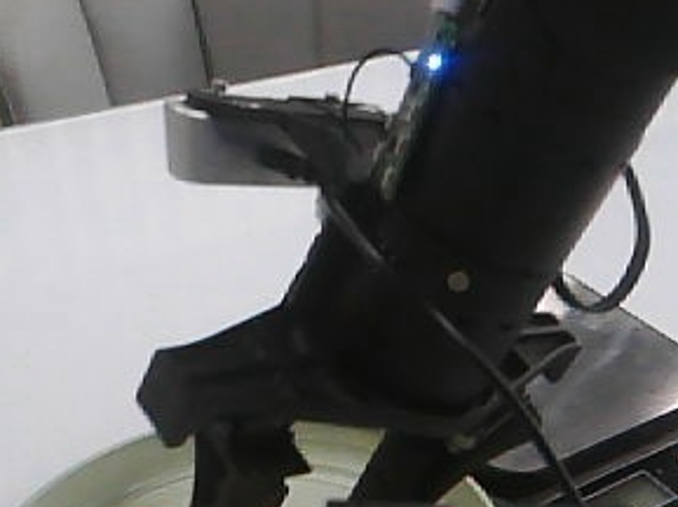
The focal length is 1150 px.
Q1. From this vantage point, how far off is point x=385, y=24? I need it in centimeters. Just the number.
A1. 126.7

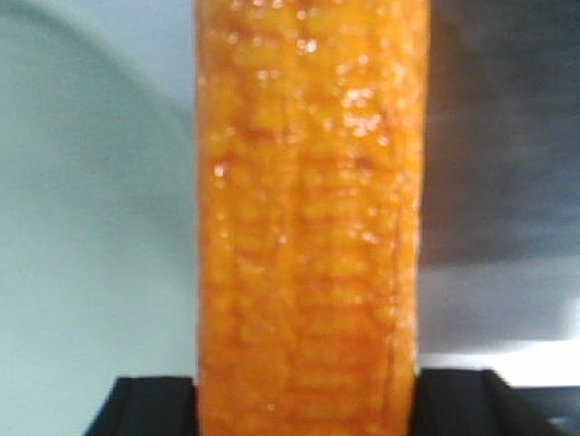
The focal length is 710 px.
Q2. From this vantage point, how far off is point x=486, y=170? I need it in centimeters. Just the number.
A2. 16.4

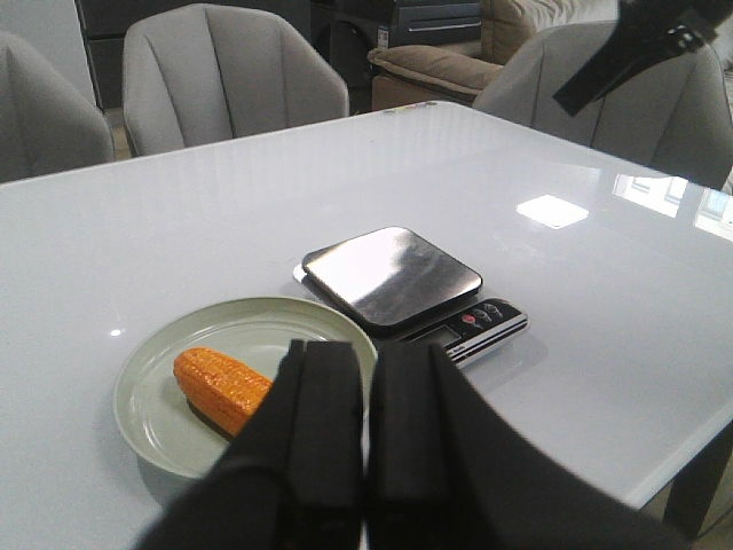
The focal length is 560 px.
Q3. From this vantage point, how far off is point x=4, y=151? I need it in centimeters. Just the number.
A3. 98.8

